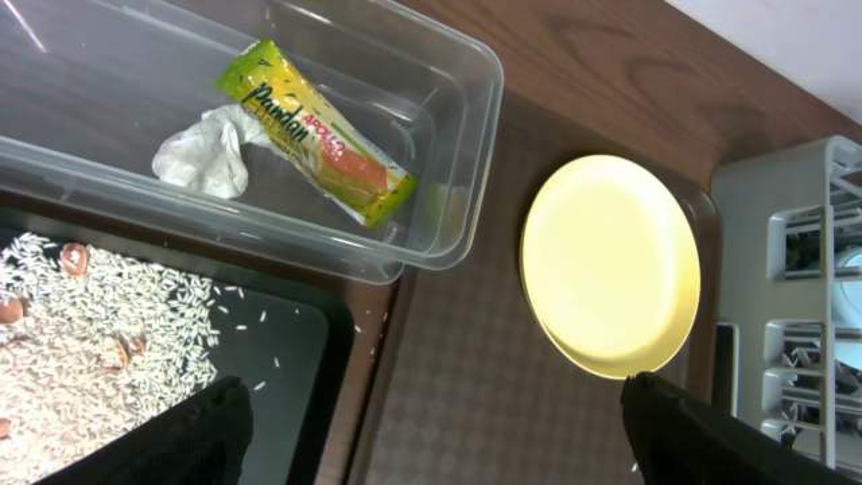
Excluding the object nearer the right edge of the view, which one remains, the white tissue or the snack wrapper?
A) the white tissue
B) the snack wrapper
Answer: A
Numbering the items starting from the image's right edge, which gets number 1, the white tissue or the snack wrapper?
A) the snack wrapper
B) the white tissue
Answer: A
